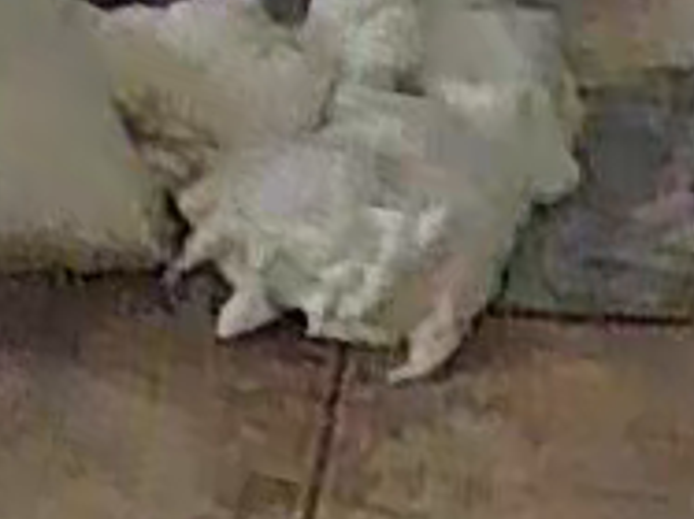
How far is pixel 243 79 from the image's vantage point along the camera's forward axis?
995 mm

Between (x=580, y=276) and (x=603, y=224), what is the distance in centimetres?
3.5

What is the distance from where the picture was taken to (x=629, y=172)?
1.15m

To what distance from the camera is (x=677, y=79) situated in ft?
3.76

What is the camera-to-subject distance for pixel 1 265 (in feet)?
3.19

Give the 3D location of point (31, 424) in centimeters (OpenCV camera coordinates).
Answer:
(-13.3, 7.0, 88.9)

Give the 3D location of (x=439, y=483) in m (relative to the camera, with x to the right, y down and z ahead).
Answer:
(0.037, 0.088, 0.820)

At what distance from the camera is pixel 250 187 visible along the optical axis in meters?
0.93

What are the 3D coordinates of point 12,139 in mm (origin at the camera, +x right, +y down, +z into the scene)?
(-159, -57, 1000)

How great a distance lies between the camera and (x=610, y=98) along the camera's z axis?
1121 mm

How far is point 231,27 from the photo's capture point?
100.3 cm

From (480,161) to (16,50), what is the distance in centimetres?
23.6

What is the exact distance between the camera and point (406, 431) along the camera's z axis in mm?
855

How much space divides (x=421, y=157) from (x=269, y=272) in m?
0.09

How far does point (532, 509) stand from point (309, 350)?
0.540 feet

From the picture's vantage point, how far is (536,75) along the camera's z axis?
1072 millimetres
